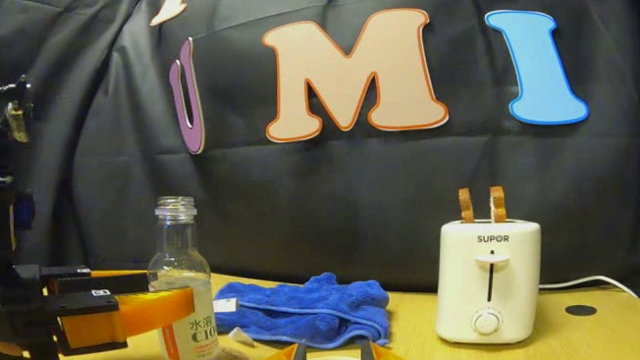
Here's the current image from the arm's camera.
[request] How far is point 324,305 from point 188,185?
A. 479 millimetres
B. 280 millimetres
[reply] A
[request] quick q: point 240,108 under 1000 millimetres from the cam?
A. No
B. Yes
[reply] B
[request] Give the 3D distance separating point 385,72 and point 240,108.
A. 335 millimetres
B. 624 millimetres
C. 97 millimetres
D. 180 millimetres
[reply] A
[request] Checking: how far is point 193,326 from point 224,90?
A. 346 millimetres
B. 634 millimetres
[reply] B
